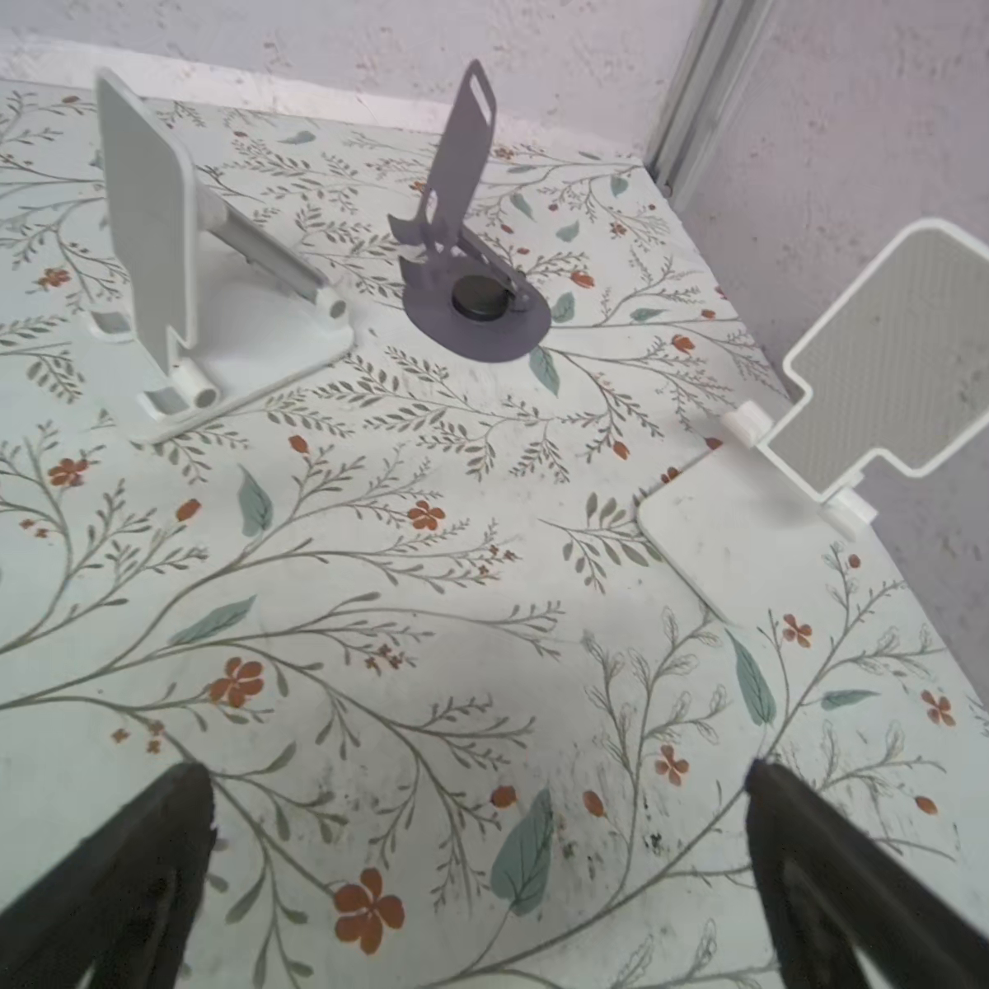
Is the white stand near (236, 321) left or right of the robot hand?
left
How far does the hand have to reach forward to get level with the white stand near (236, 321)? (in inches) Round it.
That'd be 8 in.
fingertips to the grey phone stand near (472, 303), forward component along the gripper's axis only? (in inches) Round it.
Close to 10 in.
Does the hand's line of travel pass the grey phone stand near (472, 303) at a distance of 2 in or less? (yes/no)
yes
